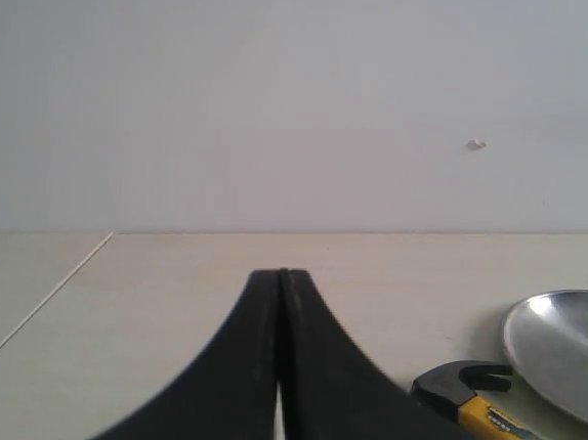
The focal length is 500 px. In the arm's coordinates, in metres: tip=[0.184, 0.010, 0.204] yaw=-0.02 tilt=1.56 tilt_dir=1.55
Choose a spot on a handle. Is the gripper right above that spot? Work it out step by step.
Handle: at (478, 416)
Where the gripper would land: below the image
Error right in the image ≈ 0.128 m
Error up in the image ≈ 0.175 m
Image right, in the arm's axes = (cos(yaw), sin(yaw)) = (cos(-0.02), sin(-0.02)) = (1.000, -0.020)
Image up, in the arm's axes = (-sin(yaw), cos(yaw)) = (0.020, 1.000)
Move = error right × image right + error up × image up = 0.128 × (1.000, -0.020) + 0.175 × (0.020, 1.000) = (0.132, 0.172) m
Target = tip + move = (0.184, 0.010) + (0.132, 0.172) = (0.316, 0.182) m
Distance to move = √(0.132² + 0.172²) = 0.217 m
Lined up (within 0.02 m)? 0.217 ≥ 0.02, so no
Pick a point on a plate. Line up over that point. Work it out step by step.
Plate: at (556, 330)
Where the gripper would land: below the image
Error right in the image ≈ 0.240 m
Error up in the image ≈ 0.284 m
Image right, in the arm's axes = (cos(yaw), sin(yaw)) = (cos(-0.02), sin(-0.02)) = (1.000, -0.020)
Image up, in the arm's axes = (-sin(yaw), cos(yaw)) = (0.020, 1.000)
Move = error right × image right + error up × image up = 0.240 × (1.000, -0.020) + 0.284 × (0.020, 1.000) = (0.246, 0.279) m
Target = tip + move = (0.184, 0.010) + (0.246, 0.279) = (0.430, 0.289) m
Distance to move = √(0.246² + 0.279²) = 0.372 m
Lined up already (within 0.02 m)? 0.372 ≥ 0.02, so no
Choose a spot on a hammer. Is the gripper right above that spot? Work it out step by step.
Hammer: at (445, 389)
Where the gripper would land: below the image
Error right in the image ≈ 0.112 m
Error up in the image ≈ 0.201 m
Image right, in the arm's axes = (cos(yaw), sin(yaw)) = (cos(-0.02), sin(-0.02)) = (1.000, -0.020)
Image up, in the arm's axes = (-sin(yaw), cos(yaw)) = (0.020, 1.000)
Move = error right × image right + error up × image up = 0.112 × (1.000, -0.020) + 0.201 × (0.020, 1.000) = (0.116, 0.199) m
Target = tip + move = (0.184, 0.010) + (0.116, 0.199) = (0.300, 0.209) m
Distance to move = √(0.116² + 0.199²) = 0.230 m
Lined up (within 0.02 m)? 0.230 ≥ 0.02, so no
